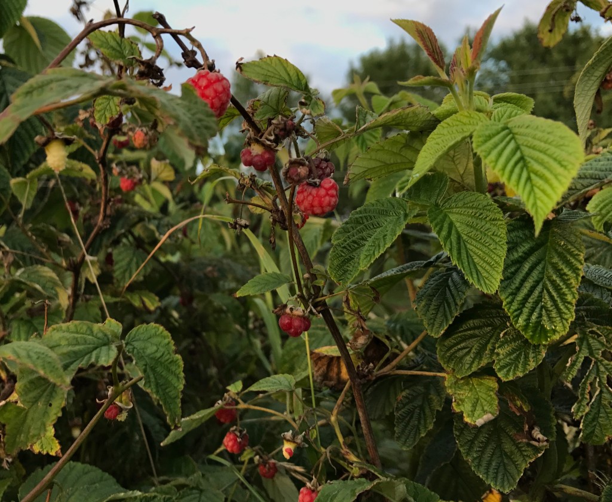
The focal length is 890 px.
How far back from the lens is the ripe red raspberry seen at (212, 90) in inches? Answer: 16 inches
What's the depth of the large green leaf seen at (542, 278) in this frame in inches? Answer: 17 inches
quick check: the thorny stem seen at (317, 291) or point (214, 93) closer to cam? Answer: point (214, 93)
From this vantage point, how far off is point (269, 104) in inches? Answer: 17 inches
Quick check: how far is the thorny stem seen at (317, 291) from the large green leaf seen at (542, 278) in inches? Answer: 5 inches
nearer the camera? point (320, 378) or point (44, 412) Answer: point (44, 412)
